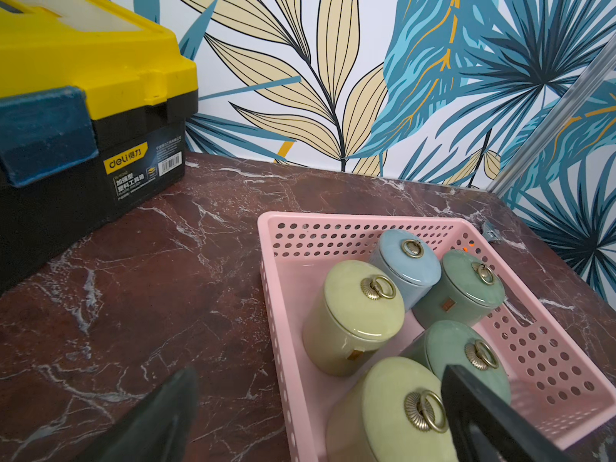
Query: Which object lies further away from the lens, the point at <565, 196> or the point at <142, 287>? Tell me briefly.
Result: The point at <565, 196> is the more distant one.
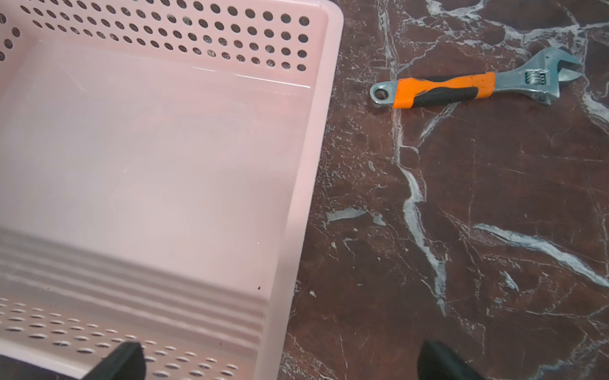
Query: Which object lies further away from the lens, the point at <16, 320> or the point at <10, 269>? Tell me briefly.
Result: The point at <10, 269> is the more distant one.
